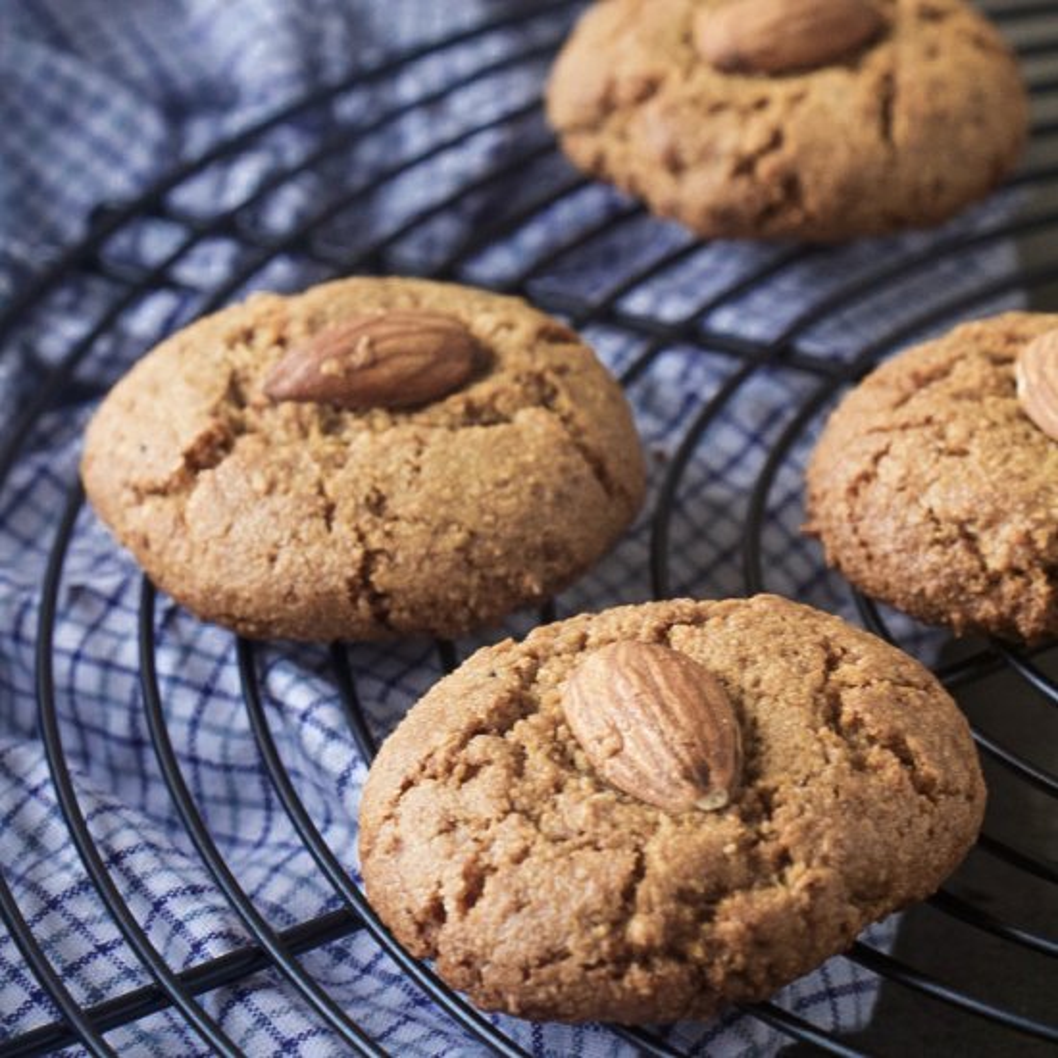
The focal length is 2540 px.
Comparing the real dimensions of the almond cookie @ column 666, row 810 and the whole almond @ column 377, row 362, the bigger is the almond cookie.
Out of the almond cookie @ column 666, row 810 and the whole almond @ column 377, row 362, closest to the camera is the almond cookie.
